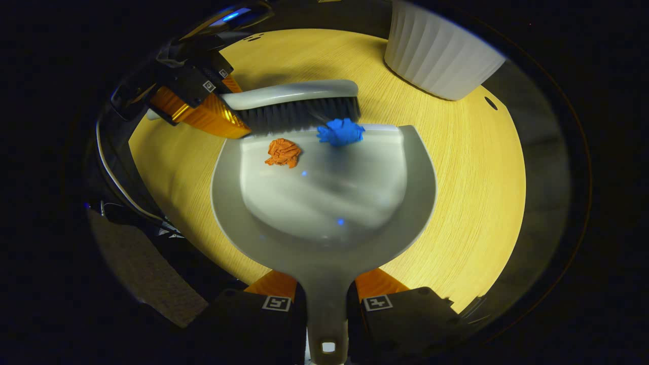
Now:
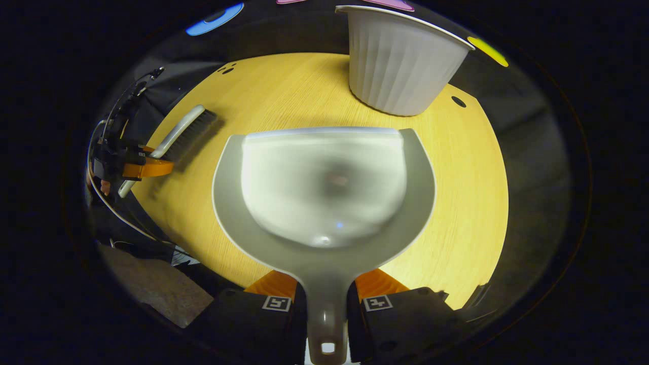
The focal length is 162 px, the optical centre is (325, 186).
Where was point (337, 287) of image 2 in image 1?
on the gripper
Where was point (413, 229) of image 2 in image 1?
on the gripper
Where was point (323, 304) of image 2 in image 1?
on the gripper
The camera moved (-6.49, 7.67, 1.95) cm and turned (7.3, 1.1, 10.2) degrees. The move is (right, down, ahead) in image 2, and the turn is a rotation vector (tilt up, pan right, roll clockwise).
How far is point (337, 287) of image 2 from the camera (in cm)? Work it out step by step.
Same point in image 1: it moves with the camera, so can't triangulate
Depth ~ 8.9 cm
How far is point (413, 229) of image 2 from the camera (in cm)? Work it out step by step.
Same point in image 1: it moves with the camera, so can't triangulate
Depth ~ 11.0 cm
